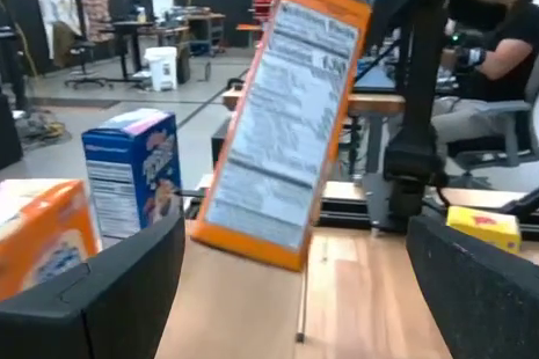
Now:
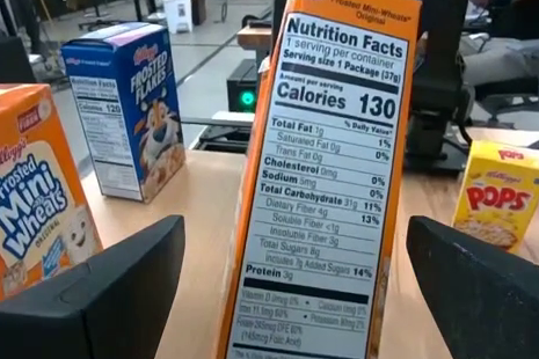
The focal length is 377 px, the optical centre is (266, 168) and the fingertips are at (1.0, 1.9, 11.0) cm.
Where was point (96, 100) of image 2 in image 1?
[110, 181]
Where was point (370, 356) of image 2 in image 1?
out of view
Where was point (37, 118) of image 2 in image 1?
[71, 209]
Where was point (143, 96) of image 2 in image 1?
[152, 177]
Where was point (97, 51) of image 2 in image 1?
[116, 140]
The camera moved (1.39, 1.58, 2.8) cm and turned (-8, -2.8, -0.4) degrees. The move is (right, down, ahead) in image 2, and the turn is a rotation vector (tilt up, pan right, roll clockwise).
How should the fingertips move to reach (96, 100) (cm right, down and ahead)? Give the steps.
Match in image 1: (110, 181)
Lens distortion: small
Without the rotation = (110, 181) rotated by (8, 2.8, 0.4) degrees = (131, 127)
Shift in x = 131 - 96 = 35 px
Pixels from centre = 131 - 266 = -135 px
Depth = (focal length * move right - pixels from centre * move ahead) / shift = (377 * 1.39 - (-135) * 2.8) / 35 = (524.03 - (-378)) / 35 = 902.03 / 35 = 25.8 cm
Right of the camera = (x - centre x) * depth / focal length = (96 - 266) * 25.8 / 377 = -11.6 cm
Down from the camera = (y - centre y) * depth / focal length = (100 - 168) * 25.8 / 377 = -4.7 cm
Offset = (right, down, depth) - fingertips = (-11.6, -4.7, 25.8) - (1.0, 1.9, 11.0) = (-12.6, -6.6, 14.8) cm
Would the fingertips close on that exact spot? no
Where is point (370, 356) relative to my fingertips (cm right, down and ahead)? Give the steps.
Match in image 1: out of view, so can't triangulate
Estimated depth: about 9.6 cm
Right of the camera = (x - centre x) * depth / focal length = (370 - 266) * 9.6 / 377 = 2.6 cm
Down from the camera = (y - centre y) * depth / focal length = (356 - 168) * 9.6 / 377 = 4.8 cm
Offset = (right, down, depth) - fingertips = (2.6, 4.8, 9.6) - (1.0, 1.9, 11.0) = (1.6, 2.9, -1.4) cm
Would the fingertips close on that exact spot? no
